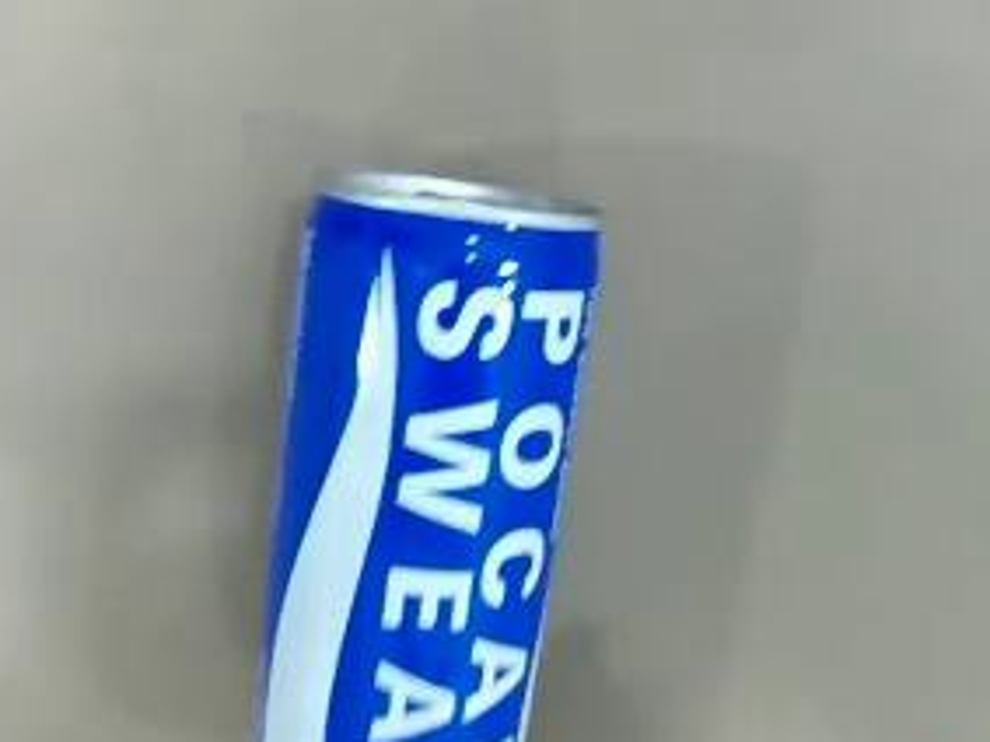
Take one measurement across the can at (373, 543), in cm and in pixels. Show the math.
Actual span ≈ 4.8 cm
Edges: (273, 531), (550, 565)
Span in the image = √((550 − 273)² + (565 − 531)²) = 279 px
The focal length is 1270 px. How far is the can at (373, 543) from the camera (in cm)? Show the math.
Depth = focal length × actual span / span in the image = 1270 × 4.8 / 279 = 21.8 cm
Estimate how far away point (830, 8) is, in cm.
22.7
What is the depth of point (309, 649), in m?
0.213
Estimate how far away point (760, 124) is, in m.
0.234
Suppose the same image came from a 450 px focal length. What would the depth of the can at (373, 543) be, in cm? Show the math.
Depth = focal length × actual span / span in the image = 450 × 4.8 / 279 = 7.7 cm
